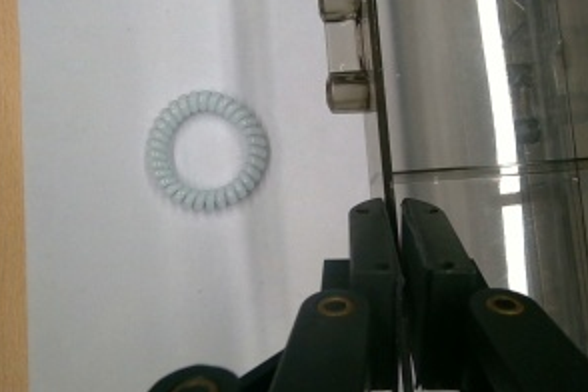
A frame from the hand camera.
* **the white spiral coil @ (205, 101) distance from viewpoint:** 19.5 centimetres
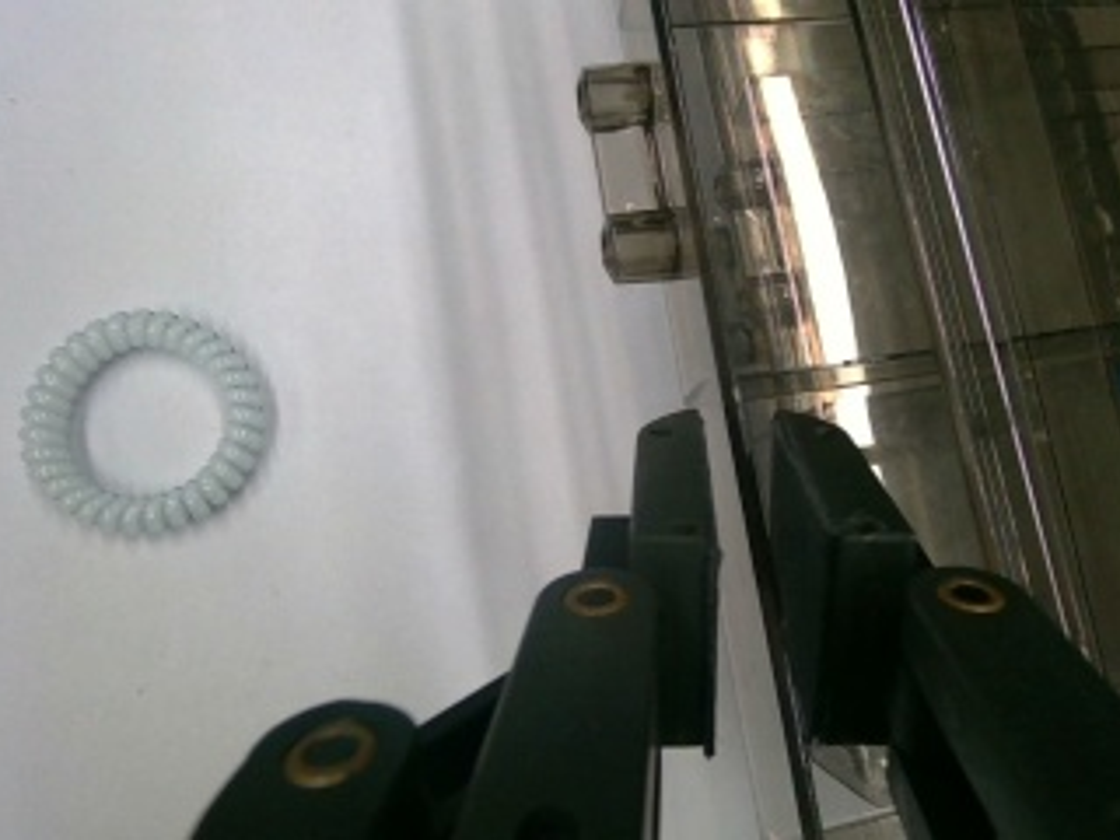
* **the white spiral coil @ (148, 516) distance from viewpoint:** 17.6 centimetres
